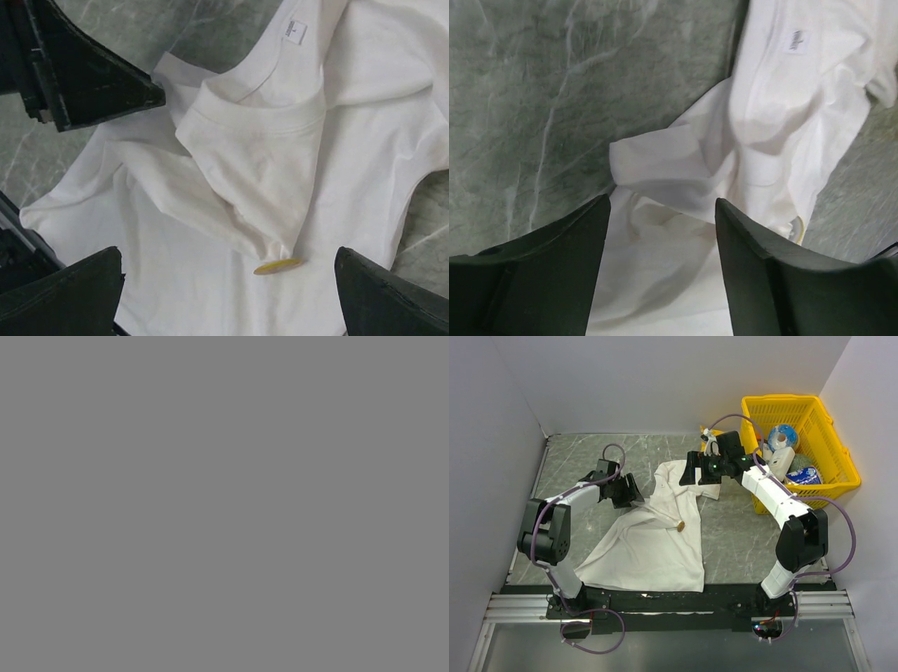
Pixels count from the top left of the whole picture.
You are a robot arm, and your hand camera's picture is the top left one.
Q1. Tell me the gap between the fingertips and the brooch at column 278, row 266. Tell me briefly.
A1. 17.2 centimeters from the fingertips.

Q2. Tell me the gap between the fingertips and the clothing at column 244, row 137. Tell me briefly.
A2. 16.5 centimeters from the fingertips.

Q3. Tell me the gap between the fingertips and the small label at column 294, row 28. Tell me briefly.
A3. 19.8 centimeters from the fingertips.

